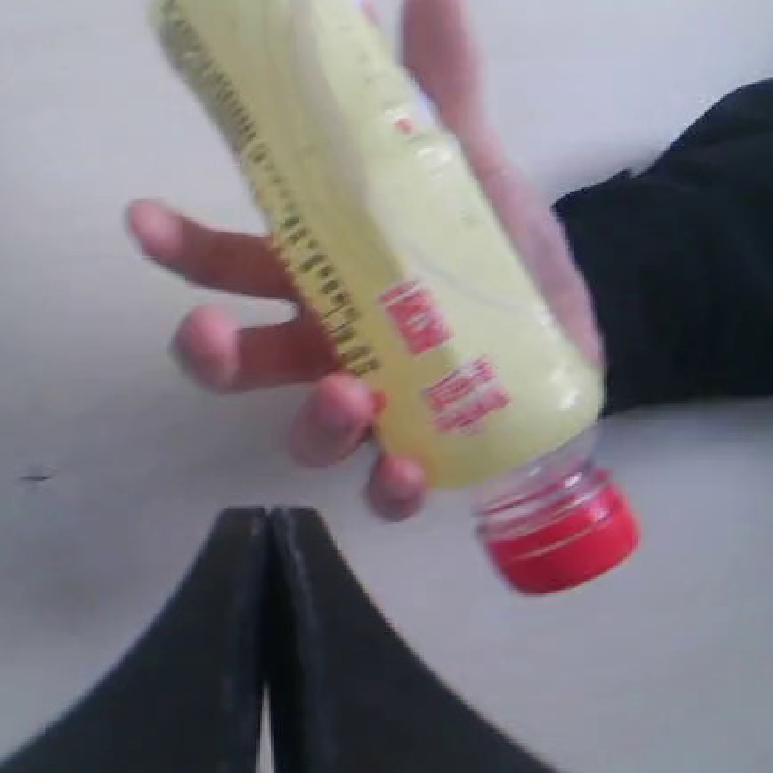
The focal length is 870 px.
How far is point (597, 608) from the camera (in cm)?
36.3
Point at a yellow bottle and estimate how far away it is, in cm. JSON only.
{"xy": [390, 244], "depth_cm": 16.8}
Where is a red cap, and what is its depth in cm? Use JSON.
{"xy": [565, 547], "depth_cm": 17.8}
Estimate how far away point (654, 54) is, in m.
0.434
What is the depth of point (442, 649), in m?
0.347
